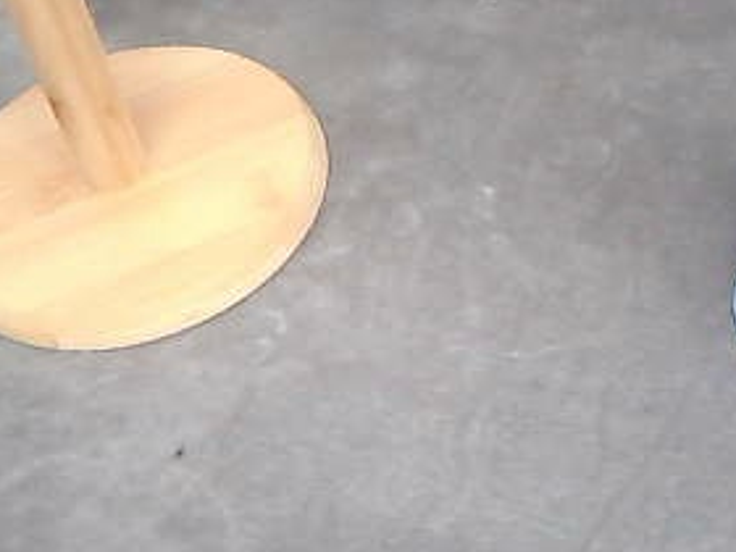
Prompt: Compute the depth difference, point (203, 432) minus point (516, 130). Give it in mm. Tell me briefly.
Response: About -70 mm.

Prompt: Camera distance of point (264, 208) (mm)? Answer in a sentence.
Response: I'd estimate 423 mm.

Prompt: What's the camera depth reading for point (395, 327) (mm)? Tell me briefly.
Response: Roughly 394 mm from the viewpoint.

